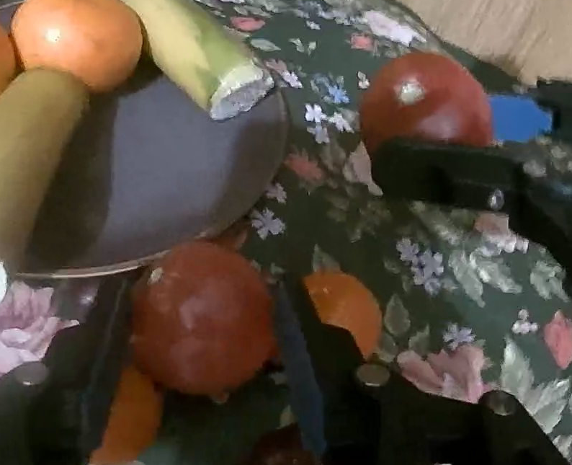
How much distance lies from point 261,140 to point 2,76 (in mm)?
117

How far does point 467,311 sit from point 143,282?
14.2 cm

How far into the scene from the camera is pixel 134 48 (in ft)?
0.591

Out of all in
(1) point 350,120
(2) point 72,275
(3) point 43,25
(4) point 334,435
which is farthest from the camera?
(1) point 350,120

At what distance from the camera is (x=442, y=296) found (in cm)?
18.9

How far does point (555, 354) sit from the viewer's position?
17.9 centimetres

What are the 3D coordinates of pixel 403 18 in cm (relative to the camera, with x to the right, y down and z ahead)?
(11.8, -19.4, 37.1)

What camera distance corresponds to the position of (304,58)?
274 millimetres

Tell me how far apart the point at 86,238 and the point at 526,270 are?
0.680 ft

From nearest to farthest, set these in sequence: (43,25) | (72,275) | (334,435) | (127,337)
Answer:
(334,435) → (127,337) → (72,275) → (43,25)

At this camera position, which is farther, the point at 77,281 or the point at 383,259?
the point at 383,259

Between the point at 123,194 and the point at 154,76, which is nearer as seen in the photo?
the point at 123,194

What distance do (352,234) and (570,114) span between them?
109 mm

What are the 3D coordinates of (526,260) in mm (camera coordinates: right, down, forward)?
(128, 18, 210)

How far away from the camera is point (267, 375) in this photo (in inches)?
5.93

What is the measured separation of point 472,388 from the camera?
0.534 ft

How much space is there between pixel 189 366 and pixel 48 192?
0.098 metres

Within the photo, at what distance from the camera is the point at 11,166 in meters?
0.116

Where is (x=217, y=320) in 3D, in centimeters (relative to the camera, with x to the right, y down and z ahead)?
(-1.8, 2.3, 11.4)

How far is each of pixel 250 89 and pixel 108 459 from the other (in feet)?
0.508

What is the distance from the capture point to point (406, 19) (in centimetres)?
37.4

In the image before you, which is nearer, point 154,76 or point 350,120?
point 154,76

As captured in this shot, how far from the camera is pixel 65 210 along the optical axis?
0.156 m
